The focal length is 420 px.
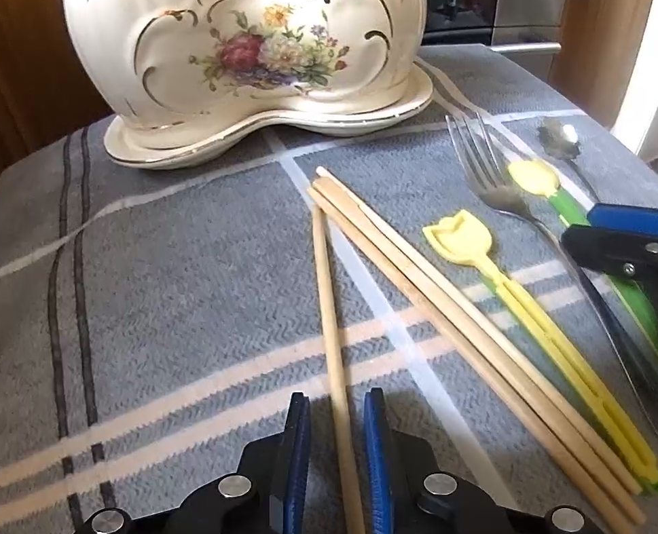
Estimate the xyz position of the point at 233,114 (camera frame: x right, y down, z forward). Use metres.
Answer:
(-0.048, -0.077, 0.197)

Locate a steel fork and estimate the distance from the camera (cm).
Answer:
(502, 194), 18.9 cm

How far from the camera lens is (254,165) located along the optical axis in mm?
213

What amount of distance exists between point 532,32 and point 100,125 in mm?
744

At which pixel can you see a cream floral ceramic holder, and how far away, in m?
(238, 17), 0.152 m

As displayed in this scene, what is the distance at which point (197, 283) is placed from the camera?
0.164 m

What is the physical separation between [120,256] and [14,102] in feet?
1.210

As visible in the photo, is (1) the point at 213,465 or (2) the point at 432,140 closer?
(1) the point at 213,465

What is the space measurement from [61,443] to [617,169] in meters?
0.308

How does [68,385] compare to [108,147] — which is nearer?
[68,385]

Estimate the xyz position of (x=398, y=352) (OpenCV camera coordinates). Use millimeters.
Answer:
(24, 29, 139)

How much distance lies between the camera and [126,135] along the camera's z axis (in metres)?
0.203

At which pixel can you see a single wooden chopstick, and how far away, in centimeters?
(339, 370), 13.6 centimeters

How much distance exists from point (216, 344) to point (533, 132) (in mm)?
214

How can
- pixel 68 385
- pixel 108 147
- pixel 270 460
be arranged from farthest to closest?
1. pixel 108 147
2. pixel 68 385
3. pixel 270 460

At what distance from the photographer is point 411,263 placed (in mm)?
163

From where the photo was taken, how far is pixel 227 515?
0.066 m

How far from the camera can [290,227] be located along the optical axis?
181mm

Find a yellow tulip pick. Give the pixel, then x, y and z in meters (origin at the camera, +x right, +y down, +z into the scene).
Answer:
[509,290], at (0.068, 0.008, 0.147)

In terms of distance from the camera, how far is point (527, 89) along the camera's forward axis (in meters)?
0.263

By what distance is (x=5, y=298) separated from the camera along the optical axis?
165 mm
